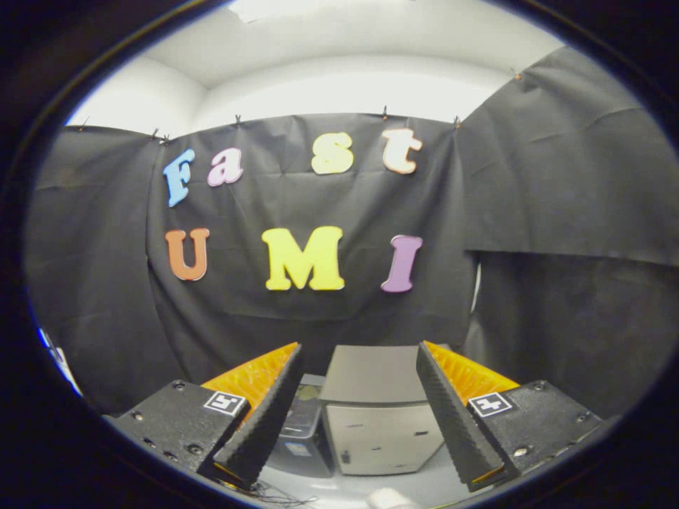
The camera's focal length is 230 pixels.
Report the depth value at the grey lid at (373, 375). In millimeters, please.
559
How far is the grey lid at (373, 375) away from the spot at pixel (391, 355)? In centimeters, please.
12.1
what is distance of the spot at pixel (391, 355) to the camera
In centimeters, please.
65.4
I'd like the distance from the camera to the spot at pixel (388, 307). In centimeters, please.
104.9
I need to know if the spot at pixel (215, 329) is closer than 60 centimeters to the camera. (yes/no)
No.
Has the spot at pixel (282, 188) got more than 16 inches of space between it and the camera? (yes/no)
Yes.
